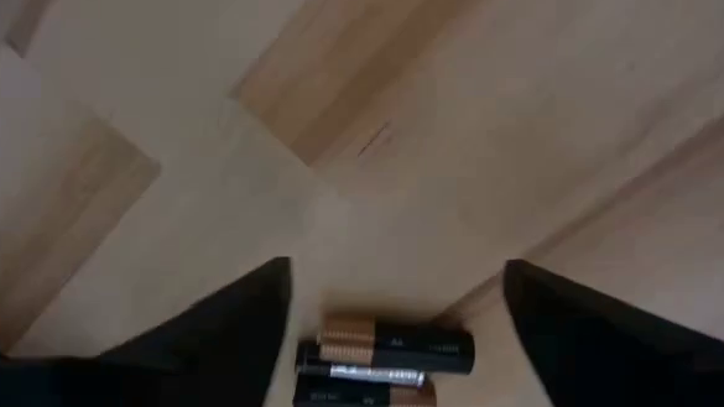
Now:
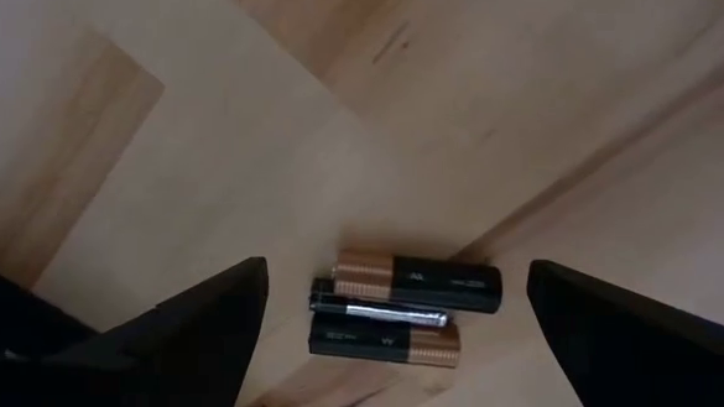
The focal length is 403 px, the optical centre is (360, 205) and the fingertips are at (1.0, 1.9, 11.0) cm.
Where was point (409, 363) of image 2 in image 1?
out of view
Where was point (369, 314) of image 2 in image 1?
[351, 376]
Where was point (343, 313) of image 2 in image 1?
[327, 376]
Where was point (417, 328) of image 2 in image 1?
[397, 388]
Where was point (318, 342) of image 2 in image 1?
[302, 402]
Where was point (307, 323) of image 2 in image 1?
[292, 385]
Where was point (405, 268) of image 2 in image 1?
[386, 334]
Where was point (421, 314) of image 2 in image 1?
[400, 375]
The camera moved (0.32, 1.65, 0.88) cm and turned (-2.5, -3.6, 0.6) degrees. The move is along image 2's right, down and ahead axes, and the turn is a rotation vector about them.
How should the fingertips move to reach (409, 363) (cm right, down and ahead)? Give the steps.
Match in image 1: out of view, so can't triangulate
Estimated depth ≈ 13.0 cm
Right of the camera = (x − centre x) × depth / focal length = (409 − 360) × 13.0 / 403 = 1.6 cm
Down from the camera = (y − centre y) × depth / focal length = (363 − 205) × 13.0 / 403 = 5.1 cm
Offset = (right, down, depth) − fingertips = (1.6, 5.1, 13.0) − (1.0, 1.9, 11.0) = (0.6, 3.2, 2.0) cm
Would the fingertips close on that exact spot? no
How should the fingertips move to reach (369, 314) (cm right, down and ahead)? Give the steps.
Match in image 1: (351, 376)
Lens distortion: small
With the camera's turn undone = (351, 376) rotated by (2.5, 3.6, -0.6) degrees = (378, 356)
Disparity in y = 356 − 314 = 42 px
Pixels from centre = 356 − 205 = 151 px
Depth = (focal length × move down − pixels from centre × move ahead) / disparity = (403 × 1.65 − 151 × 0.88) / 42 = (664.95 − 132.88) / 42 = 532.07 / 42 = 12.7 cm
Right of the camera = (x − centre x) × depth / focal length = (369 − 360) × 12.7 / 403 = 0.3 cm
Down from the camera = (y − centre y) × depth / focal length = (314 − 205) × 12.7 / 403 = 3.4 cm
Offset = (right, down, depth) − fingertips = (0.3, 3.4, 12.7) − (1.0, 1.9, 11.0) = (-0.7, 1.5, 1.7) cm
Would the fingertips close on that exact spot? no
